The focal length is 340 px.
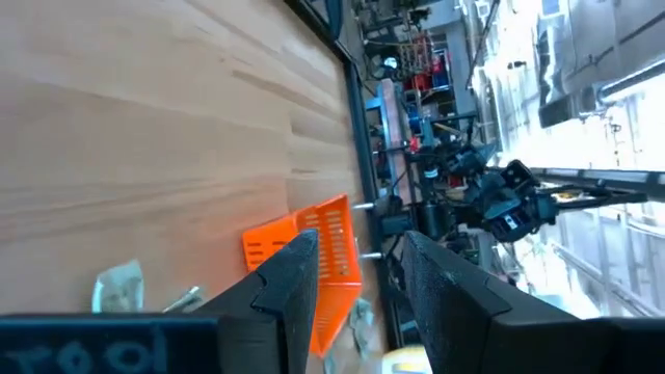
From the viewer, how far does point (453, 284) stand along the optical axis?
0.071 m

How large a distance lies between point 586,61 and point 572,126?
625mm

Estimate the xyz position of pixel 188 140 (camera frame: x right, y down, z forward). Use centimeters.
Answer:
(-10.3, -3.5, 23.6)

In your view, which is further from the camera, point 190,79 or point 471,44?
point 471,44

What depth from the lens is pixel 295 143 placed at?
418mm

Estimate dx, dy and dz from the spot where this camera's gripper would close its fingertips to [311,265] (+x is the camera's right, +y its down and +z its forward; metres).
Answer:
(-0.016, 0.000, -0.025)

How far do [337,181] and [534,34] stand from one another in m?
3.996

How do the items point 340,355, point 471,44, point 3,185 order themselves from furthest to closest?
point 471,44
point 340,355
point 3,185

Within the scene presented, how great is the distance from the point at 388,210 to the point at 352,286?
37.7 cm

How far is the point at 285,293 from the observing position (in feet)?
0.216

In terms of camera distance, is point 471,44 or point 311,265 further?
point 471,44

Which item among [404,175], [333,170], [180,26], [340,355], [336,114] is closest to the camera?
[180,26]

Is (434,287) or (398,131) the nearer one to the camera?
(434,287)

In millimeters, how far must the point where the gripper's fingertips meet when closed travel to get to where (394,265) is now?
661

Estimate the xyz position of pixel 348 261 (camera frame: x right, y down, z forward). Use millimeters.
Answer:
(16, 82, 389)

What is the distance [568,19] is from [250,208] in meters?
4.350

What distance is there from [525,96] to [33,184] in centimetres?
422.5

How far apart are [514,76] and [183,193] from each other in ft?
13.675

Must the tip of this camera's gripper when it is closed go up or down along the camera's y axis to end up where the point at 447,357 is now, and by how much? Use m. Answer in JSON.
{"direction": "down", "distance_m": 0.018}

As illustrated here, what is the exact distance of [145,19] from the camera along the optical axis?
21.4cm

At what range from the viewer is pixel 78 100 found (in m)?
0.165

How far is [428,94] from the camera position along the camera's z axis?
154.20 inches

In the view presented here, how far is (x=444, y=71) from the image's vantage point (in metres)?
3.852

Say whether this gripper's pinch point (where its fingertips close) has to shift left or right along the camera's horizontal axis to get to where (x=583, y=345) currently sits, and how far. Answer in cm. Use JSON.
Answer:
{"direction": "right", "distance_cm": 1.9}

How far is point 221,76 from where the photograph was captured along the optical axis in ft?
0.937

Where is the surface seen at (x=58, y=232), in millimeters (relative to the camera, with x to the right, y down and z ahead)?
(-123, 19, 148)

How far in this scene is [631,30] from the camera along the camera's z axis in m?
2.732
